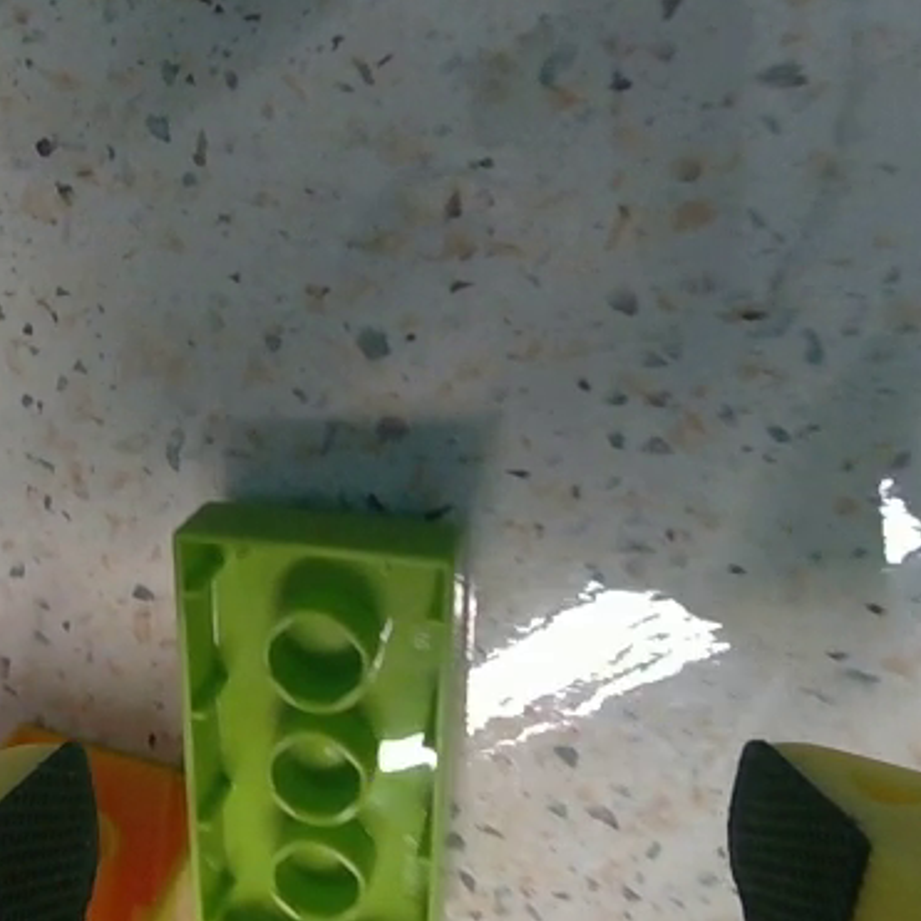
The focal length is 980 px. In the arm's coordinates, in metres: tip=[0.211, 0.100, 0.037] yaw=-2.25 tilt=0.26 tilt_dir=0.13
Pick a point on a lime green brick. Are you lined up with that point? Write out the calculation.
Lime green brick: at (321, 785)
Spot straight below the gripper: (445, 687)
Offset right in the picture ≈ -0.015 m
Offset up in the picture ≈ -0.015 m
Picture right, in the arm's axes = (cos(yaw), sin(yaw)) = (cos(-2.25), sin(-2.25)) = (-0.628, -0.778)
Picture up, in the arm's axes = (-sin(yaw), cos(yaw)) = (0.778, -0.628)
Move = offset right × picture right + offset up × picture up = -0.015 × (-0.628, -0.778) + (-0.015) × (0.778, -0.628) = (-0.002, 0.021) m
Target = tip + move = (0.211, 0.100) + (-0.002, 0.021) = (0.209, 0.121) m
Length of the move = √((-0.002)² + 0.021²) = 0.021 m
Lined up (within 0.02 m)? 0.021 ≥ 0.02, so no
